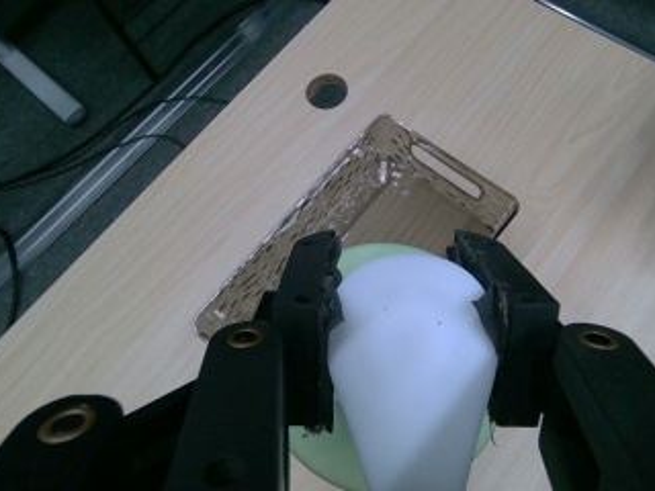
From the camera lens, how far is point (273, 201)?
0.50 meters

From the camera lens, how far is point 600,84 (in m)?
0.48

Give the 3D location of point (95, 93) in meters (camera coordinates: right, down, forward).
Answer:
(-0.751, -0.495, 1.486)

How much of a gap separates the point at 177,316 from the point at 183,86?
1.17 metres

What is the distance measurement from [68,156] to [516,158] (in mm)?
1390

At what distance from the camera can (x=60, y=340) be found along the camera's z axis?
0.48 m

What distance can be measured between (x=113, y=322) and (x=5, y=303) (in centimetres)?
105.0

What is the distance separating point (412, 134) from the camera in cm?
41.1

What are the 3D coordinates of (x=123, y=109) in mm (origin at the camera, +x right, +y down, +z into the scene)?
(-642, -431, 1445)

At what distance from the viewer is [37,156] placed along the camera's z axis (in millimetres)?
1436

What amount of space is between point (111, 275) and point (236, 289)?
17.8 centimetres

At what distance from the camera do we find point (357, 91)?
1.723 feet

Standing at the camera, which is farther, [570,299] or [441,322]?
[570,299]

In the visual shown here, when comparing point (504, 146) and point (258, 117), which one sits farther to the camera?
point (258, 117)

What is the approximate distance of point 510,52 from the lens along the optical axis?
0.51 m

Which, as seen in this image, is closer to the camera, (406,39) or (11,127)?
(406,39)

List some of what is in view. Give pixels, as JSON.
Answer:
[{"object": "slot handle", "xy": [447, 170]}]

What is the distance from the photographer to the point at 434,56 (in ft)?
1.72
